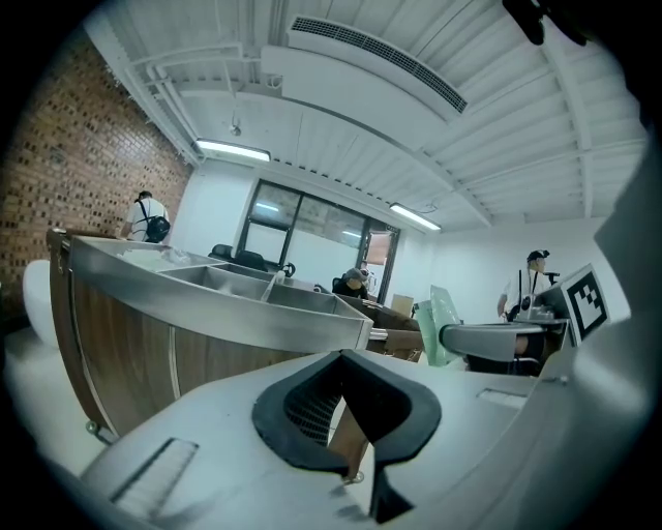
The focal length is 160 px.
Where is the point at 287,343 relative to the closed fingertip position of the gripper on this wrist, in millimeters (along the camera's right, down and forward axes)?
(-85, 77, 131)

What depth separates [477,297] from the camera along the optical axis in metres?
2.335

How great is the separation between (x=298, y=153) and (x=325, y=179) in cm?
70.5

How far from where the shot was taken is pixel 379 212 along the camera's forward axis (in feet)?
10.581

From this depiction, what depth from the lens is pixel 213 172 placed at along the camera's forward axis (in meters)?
2.246

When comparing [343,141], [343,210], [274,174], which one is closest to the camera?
[343,141]

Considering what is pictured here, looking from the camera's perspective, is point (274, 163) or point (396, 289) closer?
point (274, 163)

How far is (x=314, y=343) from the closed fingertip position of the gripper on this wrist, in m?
0.172

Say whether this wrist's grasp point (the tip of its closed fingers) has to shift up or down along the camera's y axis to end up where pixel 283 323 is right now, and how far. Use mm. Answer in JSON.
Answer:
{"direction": "down", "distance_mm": 40}

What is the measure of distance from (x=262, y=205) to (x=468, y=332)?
327.0 cm

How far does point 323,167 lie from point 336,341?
280.4 cm

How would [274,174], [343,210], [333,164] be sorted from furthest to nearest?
1. [343,210]
2. [274,174]
3. [333,164]

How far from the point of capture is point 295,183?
2.745m

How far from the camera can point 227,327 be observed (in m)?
0.209

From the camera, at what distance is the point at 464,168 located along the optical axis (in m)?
1.447

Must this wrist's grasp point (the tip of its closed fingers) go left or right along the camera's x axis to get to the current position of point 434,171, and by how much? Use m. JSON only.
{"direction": "right", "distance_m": 1.308}

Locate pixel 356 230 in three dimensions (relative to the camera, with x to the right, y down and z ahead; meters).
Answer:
(0.512, -0.770, 3.310)

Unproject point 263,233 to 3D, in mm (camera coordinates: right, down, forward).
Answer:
(-1327, -620, 2806)

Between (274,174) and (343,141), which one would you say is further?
(274,174)

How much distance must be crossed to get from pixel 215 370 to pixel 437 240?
4412 mm

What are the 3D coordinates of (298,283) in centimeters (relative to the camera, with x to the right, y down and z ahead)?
(-12.5, 6.3, 55.9)

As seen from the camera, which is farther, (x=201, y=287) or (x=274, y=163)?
(x=274, y=163)

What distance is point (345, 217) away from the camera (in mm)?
3225

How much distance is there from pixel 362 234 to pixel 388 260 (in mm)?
962

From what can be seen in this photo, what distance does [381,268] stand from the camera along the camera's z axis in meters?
3.644

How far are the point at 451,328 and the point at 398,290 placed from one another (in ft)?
12.228

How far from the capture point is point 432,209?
2679 millimetres
